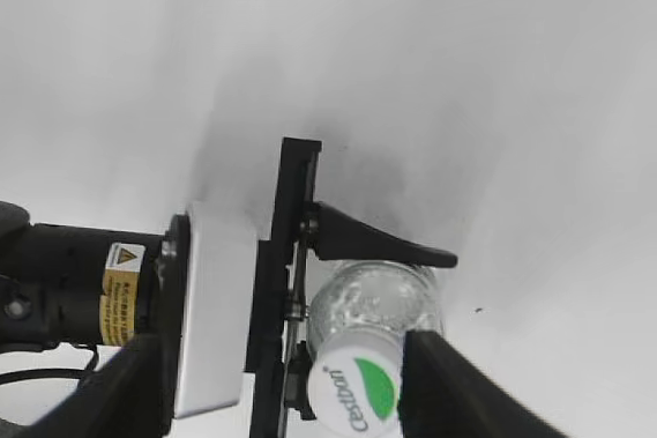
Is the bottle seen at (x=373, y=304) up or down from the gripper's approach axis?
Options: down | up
down
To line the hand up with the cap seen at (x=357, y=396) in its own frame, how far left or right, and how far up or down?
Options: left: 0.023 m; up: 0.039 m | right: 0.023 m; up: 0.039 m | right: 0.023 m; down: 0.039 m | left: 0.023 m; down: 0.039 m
right: 0.023 m; down: 0.039 m
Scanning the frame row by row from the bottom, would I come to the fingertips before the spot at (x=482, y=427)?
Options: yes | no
no
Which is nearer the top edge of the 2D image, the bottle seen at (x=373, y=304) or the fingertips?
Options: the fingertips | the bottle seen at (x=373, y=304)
the bottle seen at (x=373, y=304)
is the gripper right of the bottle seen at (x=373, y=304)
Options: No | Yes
No
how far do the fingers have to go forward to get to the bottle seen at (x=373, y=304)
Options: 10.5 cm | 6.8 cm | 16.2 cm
10.5 cm
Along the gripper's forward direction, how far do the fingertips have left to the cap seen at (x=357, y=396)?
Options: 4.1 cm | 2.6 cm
4.1 cm
